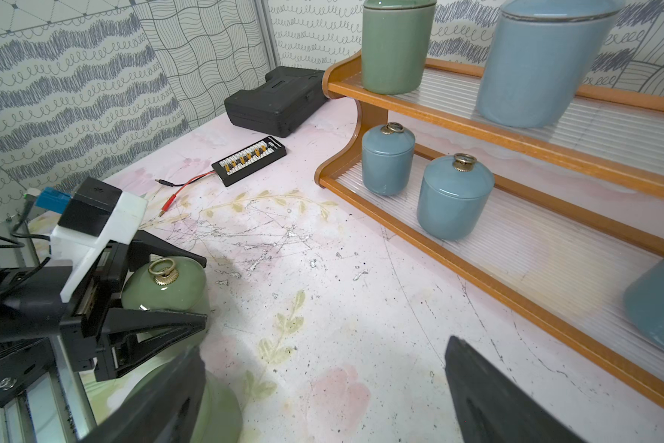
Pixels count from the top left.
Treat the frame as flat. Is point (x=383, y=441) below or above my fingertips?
below

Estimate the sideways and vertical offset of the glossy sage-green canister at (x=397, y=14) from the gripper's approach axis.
7.4 centimeters right, 14.3 centimeters up

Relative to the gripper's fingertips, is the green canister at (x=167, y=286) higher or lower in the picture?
higher

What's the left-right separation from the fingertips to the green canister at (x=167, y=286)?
15.5 centimeters left

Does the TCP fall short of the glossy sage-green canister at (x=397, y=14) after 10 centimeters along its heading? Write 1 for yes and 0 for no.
1

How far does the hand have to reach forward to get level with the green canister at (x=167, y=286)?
12.9 centimeters

